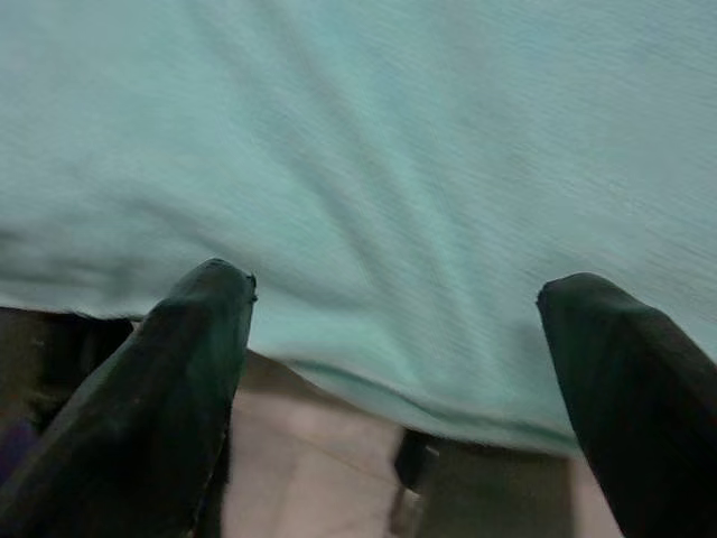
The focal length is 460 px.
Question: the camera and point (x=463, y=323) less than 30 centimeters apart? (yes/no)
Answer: yes

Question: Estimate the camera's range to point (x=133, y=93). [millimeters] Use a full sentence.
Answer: Point (x=133, y=93) has a depth from the camera of 182 millimeters.

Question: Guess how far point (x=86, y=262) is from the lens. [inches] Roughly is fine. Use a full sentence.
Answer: Seen from the camera, point (x=86, y=262) lies at a depth of 7 inches.

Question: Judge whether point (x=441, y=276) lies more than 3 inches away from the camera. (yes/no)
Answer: yes

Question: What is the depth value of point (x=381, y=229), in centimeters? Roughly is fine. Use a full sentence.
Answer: The camera sees point (x=381, y=229) at a depth of 15 centimeters.

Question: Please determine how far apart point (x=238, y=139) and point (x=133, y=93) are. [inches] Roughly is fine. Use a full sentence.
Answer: The 3D distance between point (x=238, y=139) and point (x=133, y=93) comes to 2 inches.

